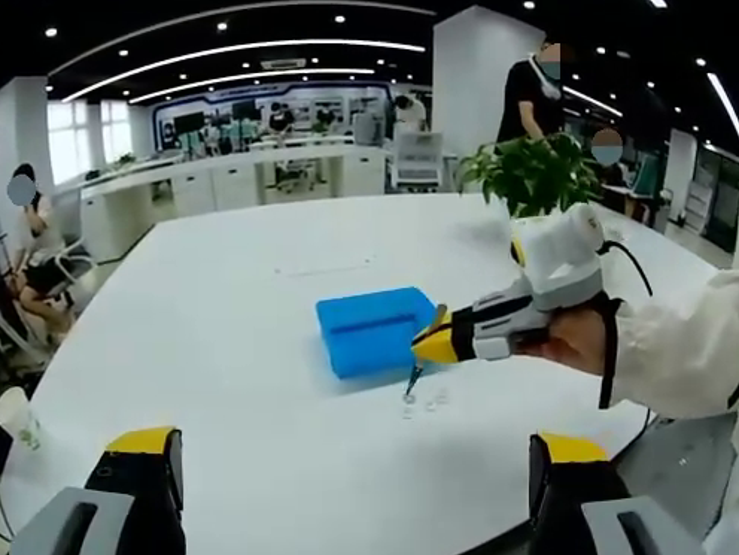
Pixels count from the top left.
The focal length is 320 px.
[INFO] closer to viewer the point at (391, 178) vs the point at (461, 325): the point at (461, 325)
[INFO] measured depth of the point at (152, 118): 4.96 m
[INFO] distant one of the point at (188, 197), the point at (560, 136): the point at (188, 197)
[INFO] the point at (619, 379) camera distance: 0.20 m
[INFO] distance from the point at (243, 45) to the point at (188, 197): 3.10 m
